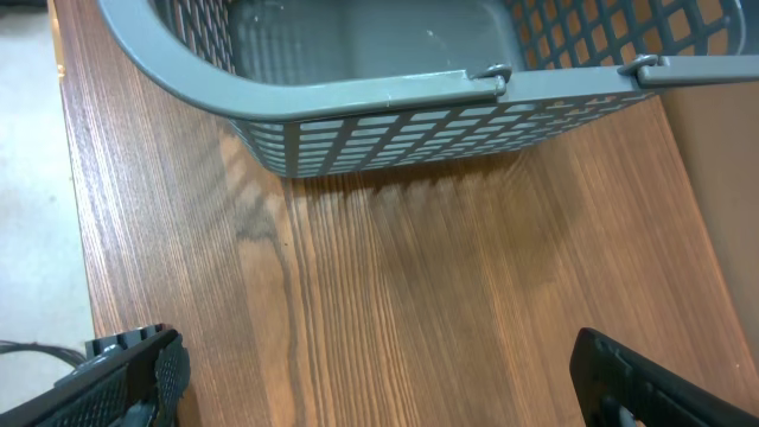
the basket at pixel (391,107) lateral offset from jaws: right by 0.2 inches
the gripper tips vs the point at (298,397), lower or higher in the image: higher
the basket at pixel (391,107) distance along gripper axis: 4.3 inches
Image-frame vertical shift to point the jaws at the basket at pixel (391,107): up
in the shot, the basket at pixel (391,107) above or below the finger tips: above
